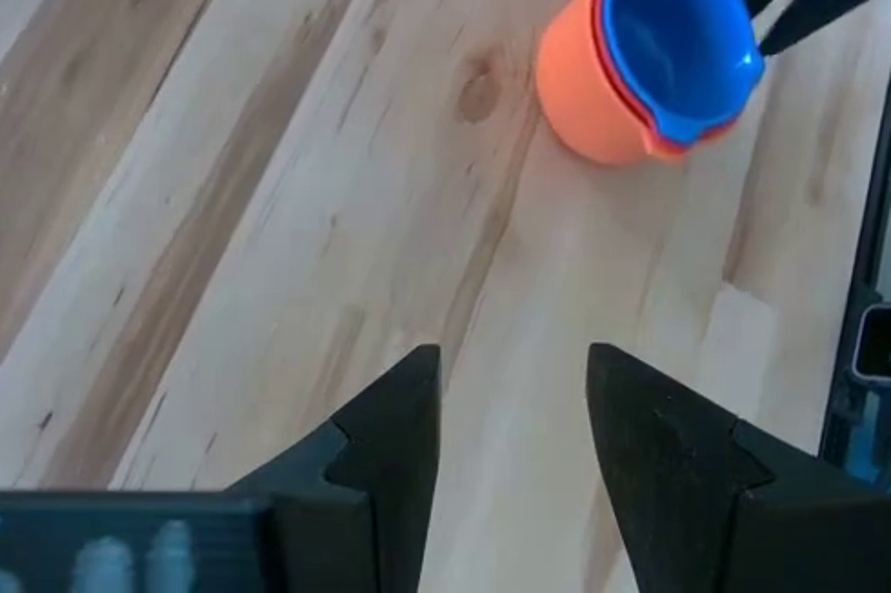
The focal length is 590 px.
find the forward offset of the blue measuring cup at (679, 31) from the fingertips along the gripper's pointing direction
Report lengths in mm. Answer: 189
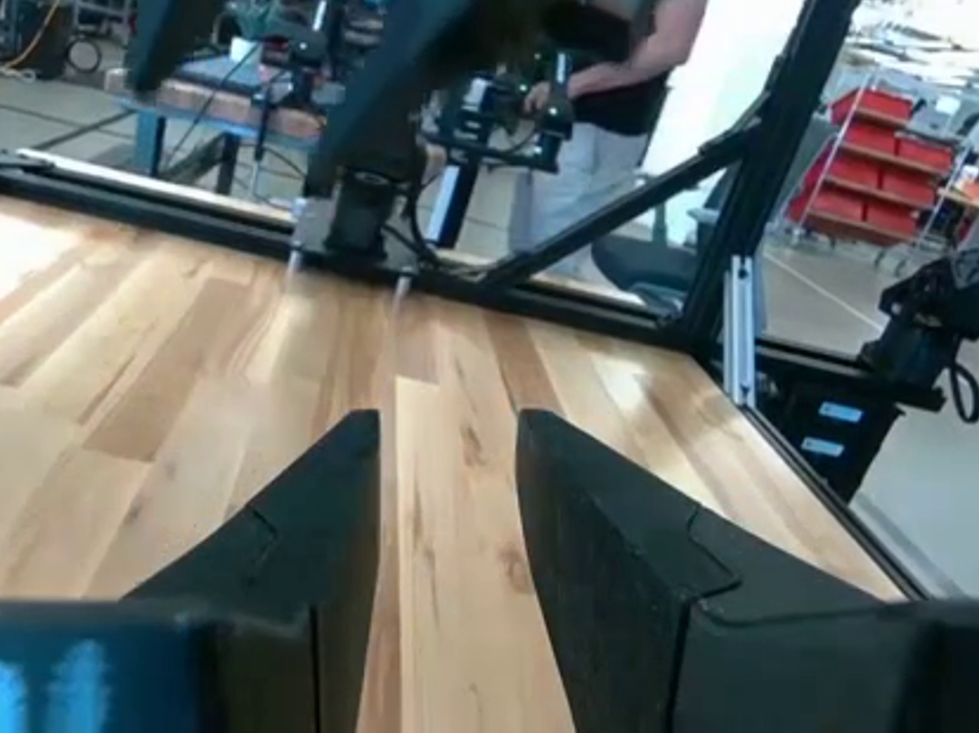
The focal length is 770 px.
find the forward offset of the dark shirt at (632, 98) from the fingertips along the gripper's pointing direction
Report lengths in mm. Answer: 152
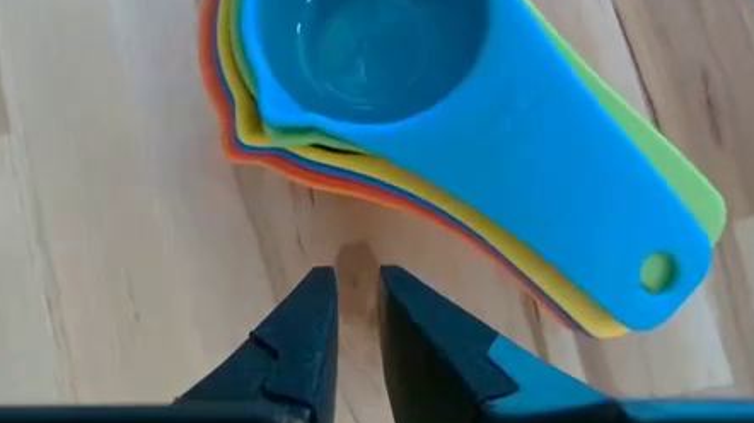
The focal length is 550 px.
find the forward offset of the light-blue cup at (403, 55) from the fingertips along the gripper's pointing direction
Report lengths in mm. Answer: 52
